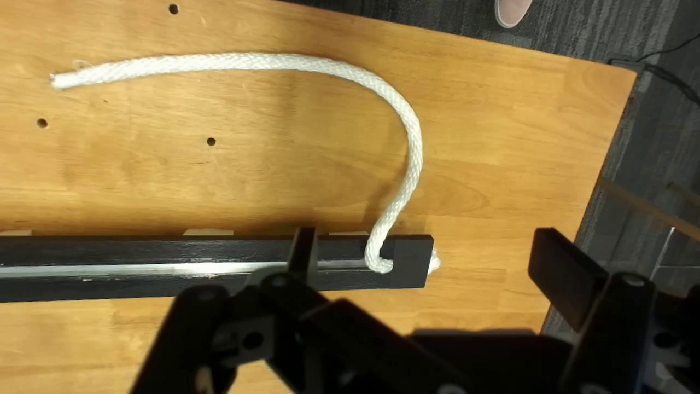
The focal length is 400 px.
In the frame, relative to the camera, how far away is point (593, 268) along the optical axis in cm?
12.7

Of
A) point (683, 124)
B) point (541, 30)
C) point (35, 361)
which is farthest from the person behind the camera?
point (683, 124)

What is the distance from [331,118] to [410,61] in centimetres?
10.9

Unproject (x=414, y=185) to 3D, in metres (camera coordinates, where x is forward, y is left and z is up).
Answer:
(0.462, -0.072, 0.015)

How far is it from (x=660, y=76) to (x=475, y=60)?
1.57 metres

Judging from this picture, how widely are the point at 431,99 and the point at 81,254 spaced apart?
1.334 ft

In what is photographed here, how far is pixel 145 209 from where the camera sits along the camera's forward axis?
450 mm

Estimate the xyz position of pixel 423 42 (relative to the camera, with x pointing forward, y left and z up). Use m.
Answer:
(0.446, -0.078, 0.174)

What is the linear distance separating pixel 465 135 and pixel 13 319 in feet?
1.88

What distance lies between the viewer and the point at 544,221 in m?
0.57

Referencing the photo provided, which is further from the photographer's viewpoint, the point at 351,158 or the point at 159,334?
the point at 351,158

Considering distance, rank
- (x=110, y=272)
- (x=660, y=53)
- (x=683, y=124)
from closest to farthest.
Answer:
1. (x=110, y=272)
2. (x=660, y=53)
3. (x=683, y=124)

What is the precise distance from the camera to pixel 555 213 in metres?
0.57

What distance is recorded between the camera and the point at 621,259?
1898mm

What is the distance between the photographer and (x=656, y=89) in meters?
1.59

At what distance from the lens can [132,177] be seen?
436 mm

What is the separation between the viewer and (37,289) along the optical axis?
1.311ft

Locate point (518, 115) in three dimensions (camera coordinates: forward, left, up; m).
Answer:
(0.502, -0.208, 0.104)

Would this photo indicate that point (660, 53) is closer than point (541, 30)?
No

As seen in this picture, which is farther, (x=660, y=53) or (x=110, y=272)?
(x=660, y=53)

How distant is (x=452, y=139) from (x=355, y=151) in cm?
12.2

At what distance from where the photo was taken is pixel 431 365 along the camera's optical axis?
0.07 meters

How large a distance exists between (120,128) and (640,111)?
1.86 m
